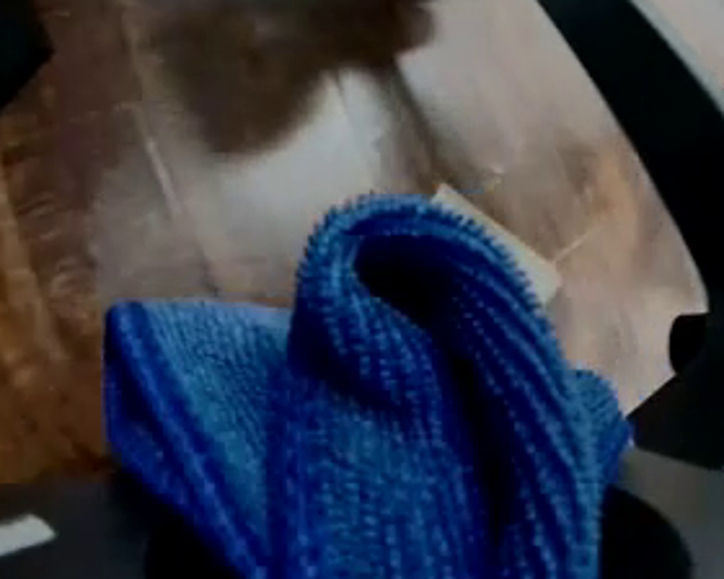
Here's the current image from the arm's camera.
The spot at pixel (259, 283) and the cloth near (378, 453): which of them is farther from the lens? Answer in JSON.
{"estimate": "spot at pixel (259, 283)"}

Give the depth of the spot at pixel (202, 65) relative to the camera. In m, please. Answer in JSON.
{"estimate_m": 0.165}

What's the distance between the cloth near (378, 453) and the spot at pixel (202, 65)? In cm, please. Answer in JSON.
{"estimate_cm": 18.3}

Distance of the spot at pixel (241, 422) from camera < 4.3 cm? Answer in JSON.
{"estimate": false}

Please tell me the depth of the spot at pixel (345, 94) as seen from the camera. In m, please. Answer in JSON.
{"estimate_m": 0.194}

